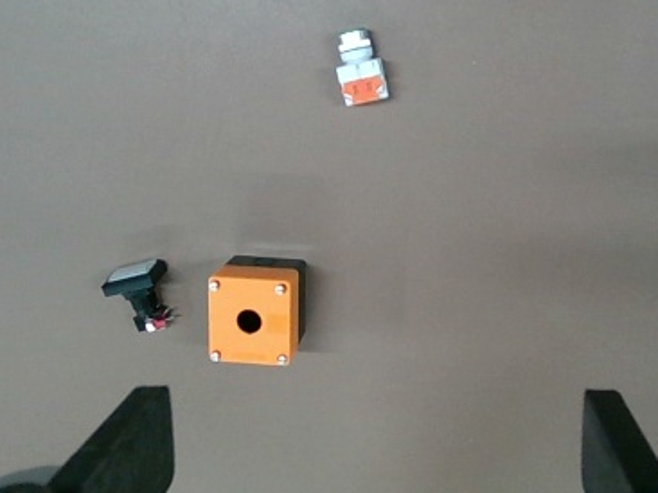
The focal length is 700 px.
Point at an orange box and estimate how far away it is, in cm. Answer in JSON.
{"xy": [257, 310], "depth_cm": 59.4}
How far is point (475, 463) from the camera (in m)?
0.675
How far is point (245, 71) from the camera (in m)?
0.621
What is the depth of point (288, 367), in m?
0.667
